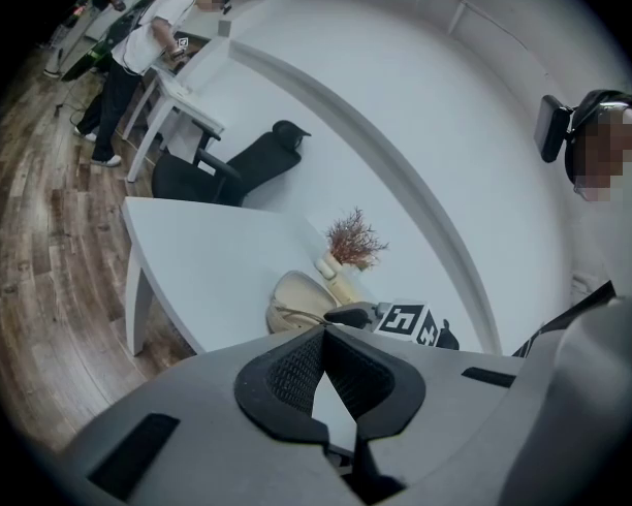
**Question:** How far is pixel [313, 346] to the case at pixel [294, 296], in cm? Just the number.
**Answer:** 20.9

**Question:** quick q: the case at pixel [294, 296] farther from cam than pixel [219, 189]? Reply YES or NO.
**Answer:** NO

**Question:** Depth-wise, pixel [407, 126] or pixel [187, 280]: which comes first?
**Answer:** pixel [187, 280]

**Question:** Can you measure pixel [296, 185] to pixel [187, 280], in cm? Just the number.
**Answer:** 101.3

